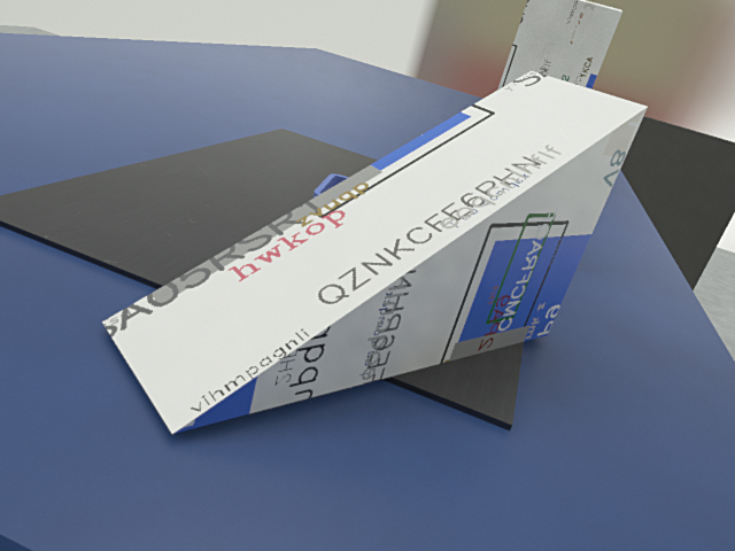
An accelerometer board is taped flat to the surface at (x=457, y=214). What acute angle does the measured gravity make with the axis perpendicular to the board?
31°.

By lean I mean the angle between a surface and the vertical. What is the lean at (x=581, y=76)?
0°.

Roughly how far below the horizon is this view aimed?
23°.

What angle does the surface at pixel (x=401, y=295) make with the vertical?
0°.

